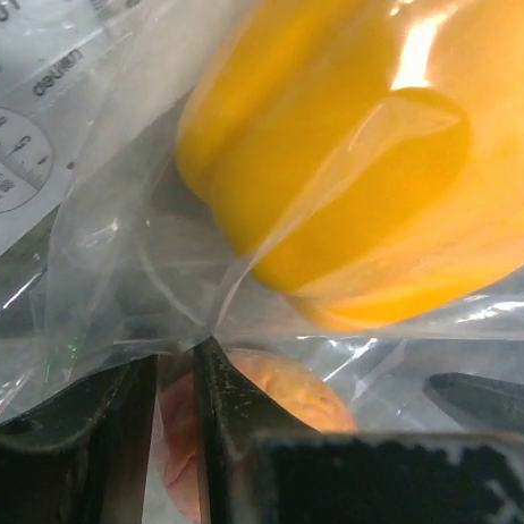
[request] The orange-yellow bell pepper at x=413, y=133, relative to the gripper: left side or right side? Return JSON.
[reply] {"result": "right"}
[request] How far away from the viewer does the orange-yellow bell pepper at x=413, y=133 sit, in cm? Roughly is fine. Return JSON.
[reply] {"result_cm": 9}
